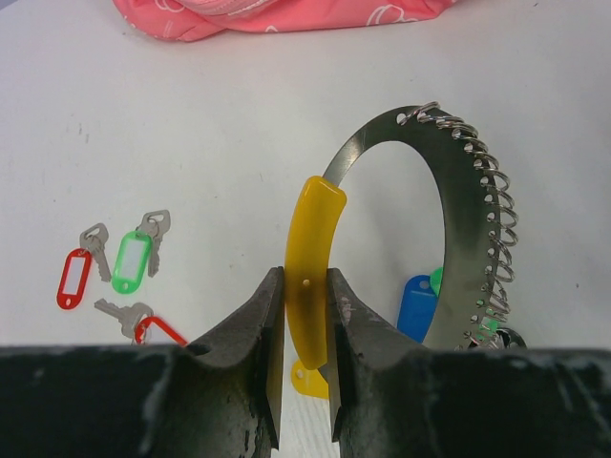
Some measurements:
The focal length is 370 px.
The photo places the red tag at pixel column 74, row 274 at a depth of 29.2 centimetres.
At full length, the red tag at pixel column 74, row 274 measures close to 4.8 centimetres.
The vector from the red tag at pixel column 74, row 274 to the red-tagged key at pixel column 151, row 320 has a length of 8.4 centimetres.
From the lens, the red-tagged key at pixel column 151, row 320 is about 26.3 centimetres away.
